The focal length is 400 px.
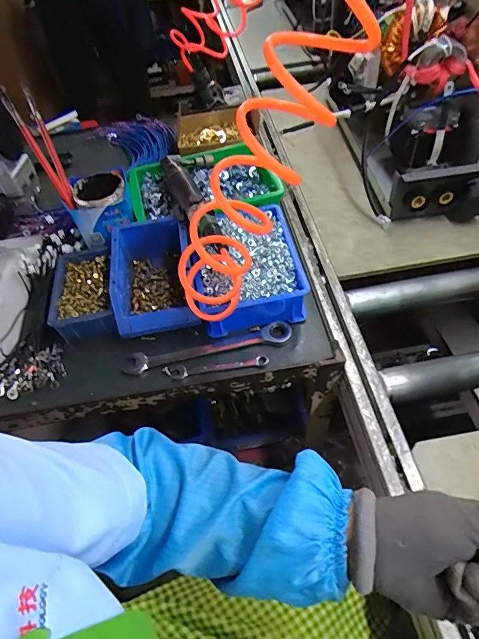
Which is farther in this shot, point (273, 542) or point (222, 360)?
point (222, 360)

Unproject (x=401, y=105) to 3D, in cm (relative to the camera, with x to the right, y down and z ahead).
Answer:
(29.1, -38.3, 72.1)

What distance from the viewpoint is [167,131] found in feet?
3.061

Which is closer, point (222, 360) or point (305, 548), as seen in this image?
point (305, 548)

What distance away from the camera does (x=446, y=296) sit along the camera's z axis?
638 millimetres

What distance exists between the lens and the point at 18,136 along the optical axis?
681mm

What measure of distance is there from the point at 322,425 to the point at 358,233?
33.5 centimetres

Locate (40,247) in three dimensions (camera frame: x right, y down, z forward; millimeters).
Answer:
(-345, -125, 696)

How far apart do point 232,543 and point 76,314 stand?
38.4 centimetres

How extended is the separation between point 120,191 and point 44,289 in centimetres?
19.7

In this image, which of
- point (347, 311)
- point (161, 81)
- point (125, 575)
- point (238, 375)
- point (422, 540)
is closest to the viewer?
point (422, 540)

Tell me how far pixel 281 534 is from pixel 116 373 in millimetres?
339

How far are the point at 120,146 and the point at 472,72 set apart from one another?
716mm

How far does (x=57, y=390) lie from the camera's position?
543mm

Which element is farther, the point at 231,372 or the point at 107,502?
the point at 231,372

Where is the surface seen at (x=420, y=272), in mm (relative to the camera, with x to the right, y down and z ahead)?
(289, -75, 641)

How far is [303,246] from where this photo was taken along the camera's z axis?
682 millimetres

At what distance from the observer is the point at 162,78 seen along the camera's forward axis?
2.033 metres

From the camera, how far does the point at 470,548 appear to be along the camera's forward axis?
0.880 feet

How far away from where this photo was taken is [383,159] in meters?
0.810

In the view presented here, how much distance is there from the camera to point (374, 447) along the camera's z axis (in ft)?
1.525

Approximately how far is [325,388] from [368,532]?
288mm

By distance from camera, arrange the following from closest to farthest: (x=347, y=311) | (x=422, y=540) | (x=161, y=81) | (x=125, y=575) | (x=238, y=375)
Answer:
1. (x=422, y=540)
2. (x=125, y=575)
3. (x=238, y=375)
4. (x=347, y=311)
5. (x=161, y=81)
